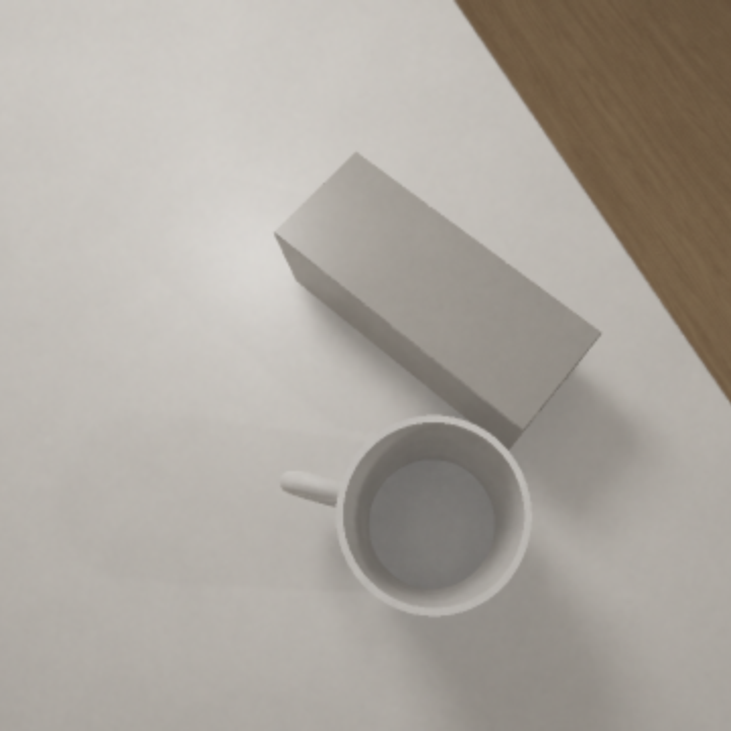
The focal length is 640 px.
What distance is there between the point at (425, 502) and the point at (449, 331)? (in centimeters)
9.9

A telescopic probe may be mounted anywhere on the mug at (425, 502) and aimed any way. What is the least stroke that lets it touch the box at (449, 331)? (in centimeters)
1.7

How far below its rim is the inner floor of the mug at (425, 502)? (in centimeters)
8.9

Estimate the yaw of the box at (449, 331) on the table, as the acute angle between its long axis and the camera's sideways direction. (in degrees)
41

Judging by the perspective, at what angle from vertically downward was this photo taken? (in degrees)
18

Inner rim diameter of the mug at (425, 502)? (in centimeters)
7.5

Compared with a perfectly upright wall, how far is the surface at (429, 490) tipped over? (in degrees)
90

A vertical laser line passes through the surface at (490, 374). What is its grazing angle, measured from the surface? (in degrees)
90

